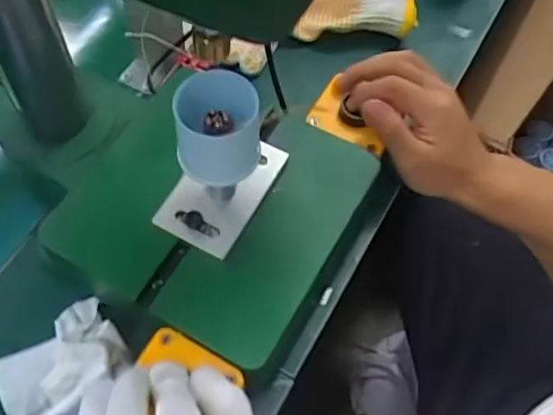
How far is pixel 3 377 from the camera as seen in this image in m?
0.431

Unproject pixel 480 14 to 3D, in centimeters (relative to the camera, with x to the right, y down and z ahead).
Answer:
(21.5, -20.4, 64.8)

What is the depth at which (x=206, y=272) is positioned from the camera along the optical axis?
1.351 feet

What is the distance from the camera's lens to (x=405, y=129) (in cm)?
47.1

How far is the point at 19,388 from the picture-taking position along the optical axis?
42.5cm

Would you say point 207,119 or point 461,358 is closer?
point 207,119

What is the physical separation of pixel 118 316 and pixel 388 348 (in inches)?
34.28

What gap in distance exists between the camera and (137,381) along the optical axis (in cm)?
36.0

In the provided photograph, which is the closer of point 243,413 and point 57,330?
point 243,413

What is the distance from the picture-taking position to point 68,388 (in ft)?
1.370

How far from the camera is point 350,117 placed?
480 mm

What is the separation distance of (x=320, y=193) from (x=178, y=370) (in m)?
0.168

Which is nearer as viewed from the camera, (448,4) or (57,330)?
(57,330)

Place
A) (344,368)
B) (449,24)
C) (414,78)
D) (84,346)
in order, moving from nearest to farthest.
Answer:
1. (84,346)
2. (414,78)
3. (449,24)
4. (344,368)

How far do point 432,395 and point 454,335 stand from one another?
7.2 cm

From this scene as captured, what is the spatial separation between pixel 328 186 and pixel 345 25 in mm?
223

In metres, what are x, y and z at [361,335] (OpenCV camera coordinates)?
(0.171, 0.261, 1.229)

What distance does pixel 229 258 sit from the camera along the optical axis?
16.23 inches

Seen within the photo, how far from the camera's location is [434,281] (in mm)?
711

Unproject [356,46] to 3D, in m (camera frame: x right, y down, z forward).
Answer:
(0.081, -0.165, 0.617)

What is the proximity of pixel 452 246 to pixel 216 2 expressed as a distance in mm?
570

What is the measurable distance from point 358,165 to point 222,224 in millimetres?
117

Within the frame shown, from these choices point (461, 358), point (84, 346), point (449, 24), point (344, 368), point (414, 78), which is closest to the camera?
point (84, 346)
